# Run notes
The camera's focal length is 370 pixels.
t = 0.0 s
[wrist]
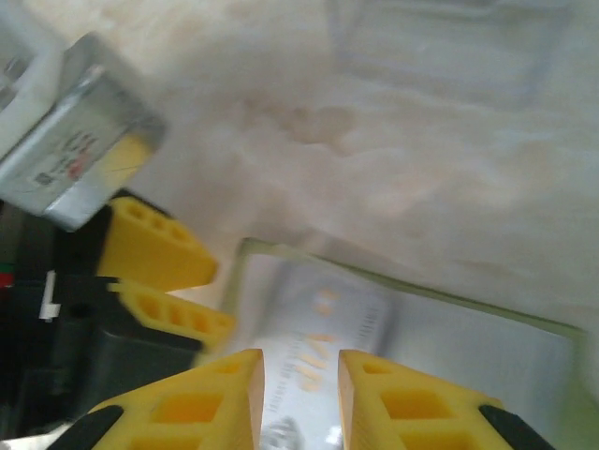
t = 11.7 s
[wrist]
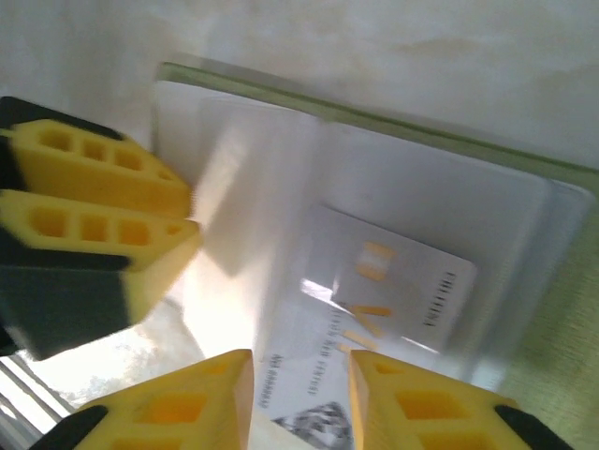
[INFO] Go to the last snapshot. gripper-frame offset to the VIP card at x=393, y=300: Right by 29mm, up by 2mm, forward by 25mm.
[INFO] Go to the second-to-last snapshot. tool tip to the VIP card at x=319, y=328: 80mm.
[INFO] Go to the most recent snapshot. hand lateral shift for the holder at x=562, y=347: Right by 73mm.
